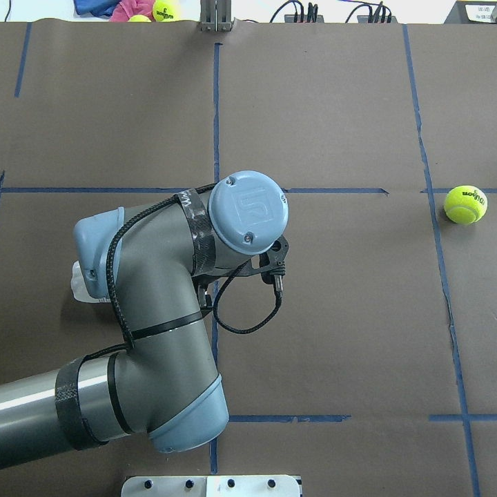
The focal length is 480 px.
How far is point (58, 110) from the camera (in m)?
0.955
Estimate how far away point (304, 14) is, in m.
1.121
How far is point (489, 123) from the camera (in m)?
0.952
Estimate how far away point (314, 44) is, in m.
1.022
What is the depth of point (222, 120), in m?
0.948
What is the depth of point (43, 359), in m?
0.789
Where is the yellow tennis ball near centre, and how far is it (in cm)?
(466, 205), 82.5 cm
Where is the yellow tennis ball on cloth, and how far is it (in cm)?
(163, 10), 111.8 cm
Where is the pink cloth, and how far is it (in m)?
(124, 10), 1.160 m
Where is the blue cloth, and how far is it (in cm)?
(103, 7), 117.3 cm
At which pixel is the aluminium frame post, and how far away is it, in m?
(215, 15), 0.990 m
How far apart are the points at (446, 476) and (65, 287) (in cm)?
67.4
